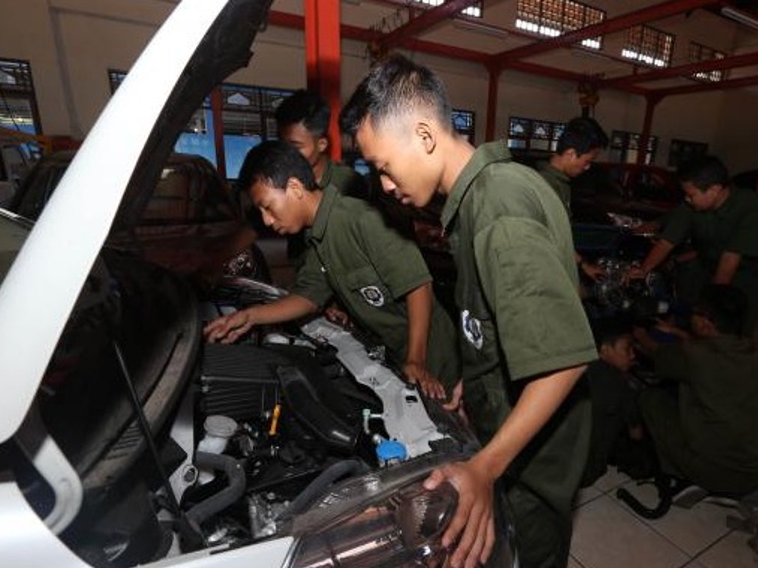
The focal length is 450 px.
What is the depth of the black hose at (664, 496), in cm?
222.7
